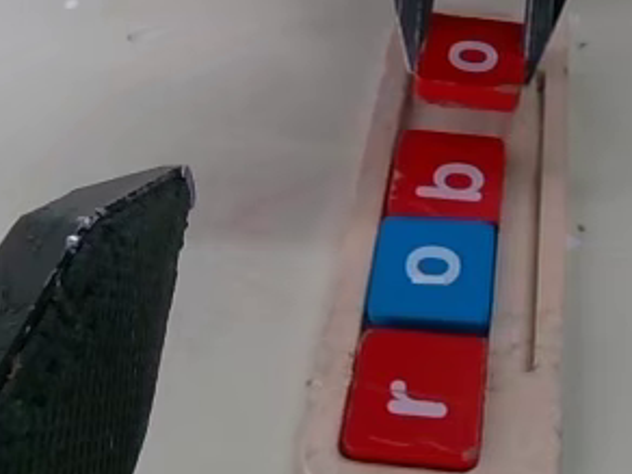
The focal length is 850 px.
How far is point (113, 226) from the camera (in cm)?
8.0
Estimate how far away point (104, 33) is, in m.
0.288
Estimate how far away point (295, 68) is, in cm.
27.5
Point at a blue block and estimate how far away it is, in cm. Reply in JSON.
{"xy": [433, 265], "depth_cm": 21.8}
